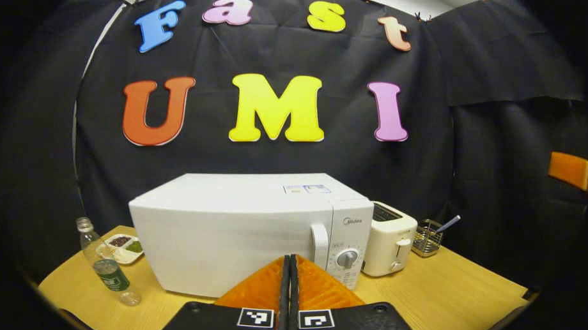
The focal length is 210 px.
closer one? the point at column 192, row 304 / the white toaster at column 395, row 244 the point at column 192, row 304
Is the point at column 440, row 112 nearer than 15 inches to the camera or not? no
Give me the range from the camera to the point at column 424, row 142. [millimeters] 776 millimeters
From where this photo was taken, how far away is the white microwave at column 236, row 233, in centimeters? 26.3 centimeters
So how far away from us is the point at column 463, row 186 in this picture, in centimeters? 69.3 centimeters
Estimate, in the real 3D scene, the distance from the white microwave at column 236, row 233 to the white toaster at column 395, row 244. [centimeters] 30.8 centimeters
